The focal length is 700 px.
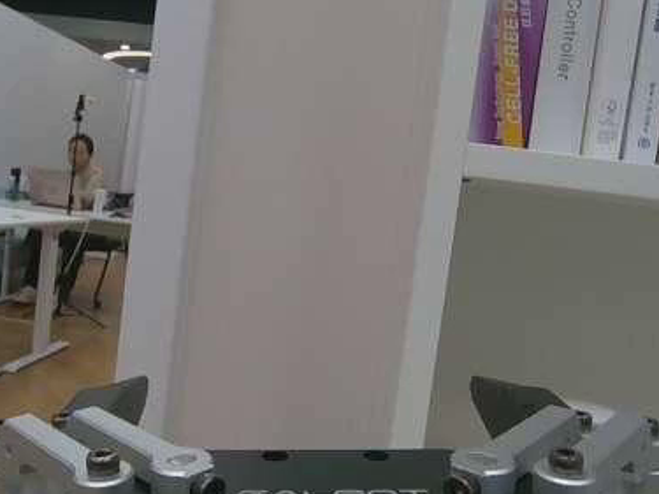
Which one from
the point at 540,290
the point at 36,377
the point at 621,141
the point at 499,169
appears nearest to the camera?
the point at 499,169

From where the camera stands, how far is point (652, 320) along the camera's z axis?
0.608 meters

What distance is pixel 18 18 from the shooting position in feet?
17.054

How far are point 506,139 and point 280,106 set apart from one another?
0.258 meters

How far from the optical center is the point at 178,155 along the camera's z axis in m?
0.623

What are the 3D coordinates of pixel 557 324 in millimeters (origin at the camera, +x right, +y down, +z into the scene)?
(196, 67, 613)

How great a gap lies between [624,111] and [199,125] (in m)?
0.359

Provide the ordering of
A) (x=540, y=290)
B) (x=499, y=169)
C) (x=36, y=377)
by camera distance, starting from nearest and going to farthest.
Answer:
(x=499, y=169)
(x=540, y=290)
(x=36, y=377)

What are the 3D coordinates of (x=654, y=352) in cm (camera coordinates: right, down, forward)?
(27.5, 9.0, 61.0)

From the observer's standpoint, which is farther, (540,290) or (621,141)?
(540,290)

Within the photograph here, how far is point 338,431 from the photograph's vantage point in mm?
646

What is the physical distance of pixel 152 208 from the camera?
0.629 metres

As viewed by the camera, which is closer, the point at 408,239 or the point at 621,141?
the point at 621,141

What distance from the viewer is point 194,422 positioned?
2.158 ft

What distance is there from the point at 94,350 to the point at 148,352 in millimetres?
3278

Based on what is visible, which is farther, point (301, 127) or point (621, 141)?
point (301, 127)

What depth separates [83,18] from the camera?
19.677 ft

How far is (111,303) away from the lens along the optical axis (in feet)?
15.733

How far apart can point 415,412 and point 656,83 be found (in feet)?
0.780

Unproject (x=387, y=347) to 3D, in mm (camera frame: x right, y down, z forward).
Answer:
(51, 91, 637)

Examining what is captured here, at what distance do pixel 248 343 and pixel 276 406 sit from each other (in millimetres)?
65

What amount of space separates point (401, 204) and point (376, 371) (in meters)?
0.154

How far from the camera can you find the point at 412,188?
62.5 cm
